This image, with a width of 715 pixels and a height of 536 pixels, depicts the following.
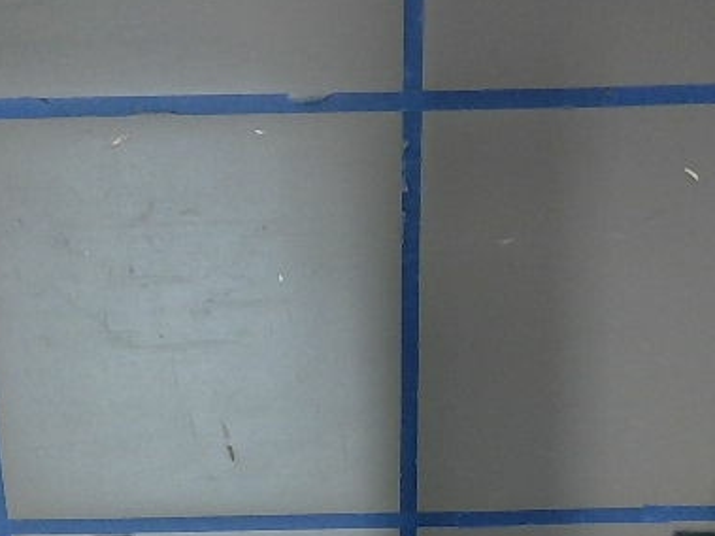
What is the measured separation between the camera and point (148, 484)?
500mm

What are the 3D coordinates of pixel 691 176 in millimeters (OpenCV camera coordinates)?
(176, -48, 473)

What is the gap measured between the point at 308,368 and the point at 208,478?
8.8 cm

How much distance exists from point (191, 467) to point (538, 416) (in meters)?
0.20

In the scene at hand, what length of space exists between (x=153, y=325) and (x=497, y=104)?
0.713ft

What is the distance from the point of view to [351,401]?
1.618 feet

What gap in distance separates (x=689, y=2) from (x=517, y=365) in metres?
0.20

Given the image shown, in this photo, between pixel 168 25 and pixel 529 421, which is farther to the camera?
pixel 529 421

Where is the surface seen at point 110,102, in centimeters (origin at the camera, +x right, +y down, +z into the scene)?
(-12.7, -8.4, 45.7)

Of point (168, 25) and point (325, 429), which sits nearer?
point (168, 25)

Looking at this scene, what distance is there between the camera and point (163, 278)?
476 millimetres

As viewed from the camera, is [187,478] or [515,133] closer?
[515,133]

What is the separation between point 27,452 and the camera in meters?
0.49

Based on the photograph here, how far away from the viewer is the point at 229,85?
457 millimetres

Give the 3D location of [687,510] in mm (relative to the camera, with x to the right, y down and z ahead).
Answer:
(194, 142, 513)

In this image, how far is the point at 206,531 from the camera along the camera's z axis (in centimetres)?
50.7

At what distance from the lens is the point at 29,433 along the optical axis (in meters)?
0.49

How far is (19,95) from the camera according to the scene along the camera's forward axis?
455 millimetres

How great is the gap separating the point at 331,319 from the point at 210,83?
0.456 ft

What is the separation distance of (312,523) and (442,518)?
0.08 meters

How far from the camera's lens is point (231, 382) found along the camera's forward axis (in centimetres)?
48.9
